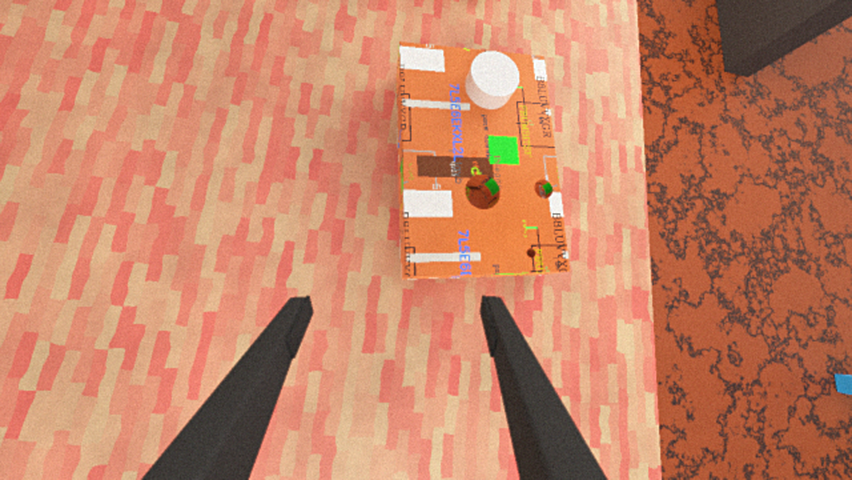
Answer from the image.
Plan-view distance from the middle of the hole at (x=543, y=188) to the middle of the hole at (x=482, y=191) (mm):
48
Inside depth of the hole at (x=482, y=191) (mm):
24
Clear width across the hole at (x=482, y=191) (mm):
26
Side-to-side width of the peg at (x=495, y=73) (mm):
37
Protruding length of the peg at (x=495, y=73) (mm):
15
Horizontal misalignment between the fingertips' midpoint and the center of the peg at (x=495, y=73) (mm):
177
